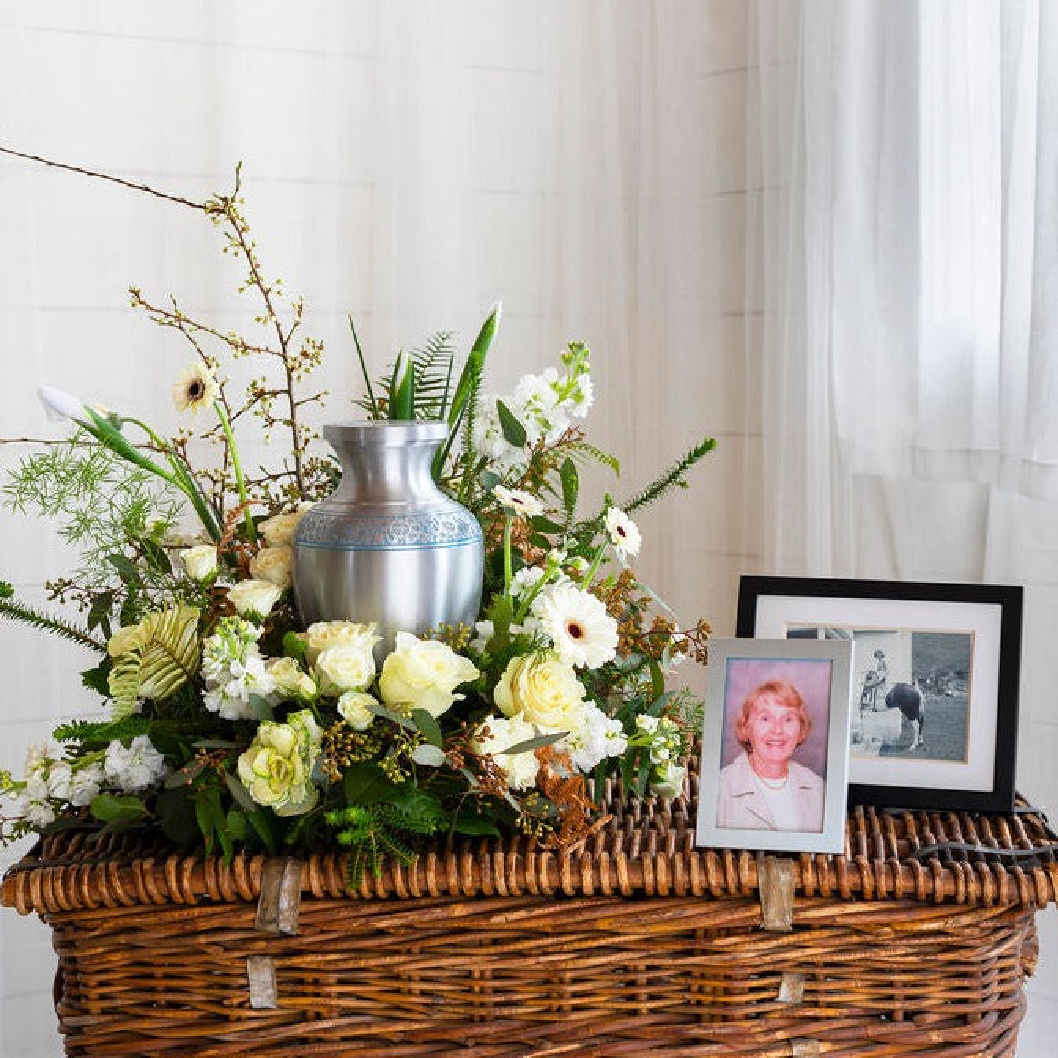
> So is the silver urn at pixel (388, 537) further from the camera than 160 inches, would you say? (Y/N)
N
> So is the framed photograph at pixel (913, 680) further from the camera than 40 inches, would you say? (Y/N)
Y
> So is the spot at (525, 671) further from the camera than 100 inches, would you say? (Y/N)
N
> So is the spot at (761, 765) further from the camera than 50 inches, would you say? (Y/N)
Y
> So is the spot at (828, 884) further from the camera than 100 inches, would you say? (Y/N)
N
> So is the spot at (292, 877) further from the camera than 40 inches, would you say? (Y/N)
Y
